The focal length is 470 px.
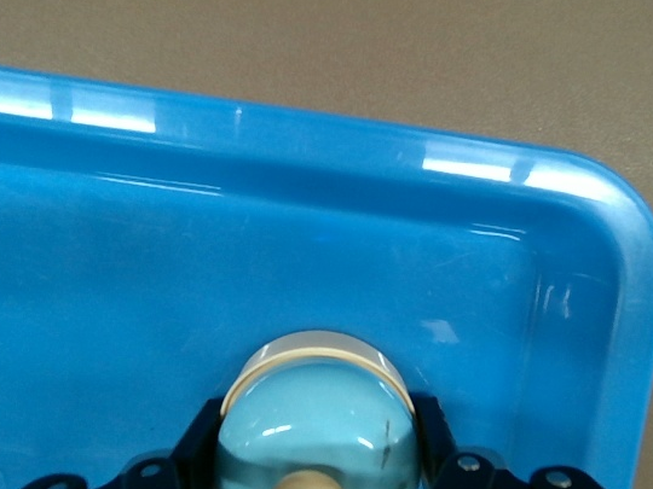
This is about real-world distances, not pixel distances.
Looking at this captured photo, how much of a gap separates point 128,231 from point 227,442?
0.237 ft

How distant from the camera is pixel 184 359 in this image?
154 millimetres

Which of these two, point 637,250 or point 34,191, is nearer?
point 637,250

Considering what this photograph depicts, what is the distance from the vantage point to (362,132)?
116mm

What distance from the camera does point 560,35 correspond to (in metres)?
0.144

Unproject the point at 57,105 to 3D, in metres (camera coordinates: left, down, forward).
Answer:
(0.066, -0.034, 0.118)

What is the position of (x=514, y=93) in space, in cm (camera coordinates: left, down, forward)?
(-6.0, -4.8, 14.6)

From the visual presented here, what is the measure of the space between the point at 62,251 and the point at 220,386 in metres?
0.066

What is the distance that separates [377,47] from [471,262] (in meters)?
0.074

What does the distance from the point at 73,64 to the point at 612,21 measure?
0.171m

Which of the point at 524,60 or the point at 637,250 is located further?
the point at 524,60

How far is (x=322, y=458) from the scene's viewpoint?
0.115m

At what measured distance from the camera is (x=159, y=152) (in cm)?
12.6

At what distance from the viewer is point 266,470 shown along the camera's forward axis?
0.117 metres

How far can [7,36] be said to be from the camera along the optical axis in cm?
15.0

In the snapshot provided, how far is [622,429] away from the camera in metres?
0.122

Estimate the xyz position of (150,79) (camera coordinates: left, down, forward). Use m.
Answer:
(0.055, -0.052, 0.150)

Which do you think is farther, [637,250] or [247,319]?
[247,319]

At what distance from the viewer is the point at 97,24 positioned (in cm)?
14.9

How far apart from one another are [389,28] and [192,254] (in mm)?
94

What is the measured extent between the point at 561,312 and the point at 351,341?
0.065 m
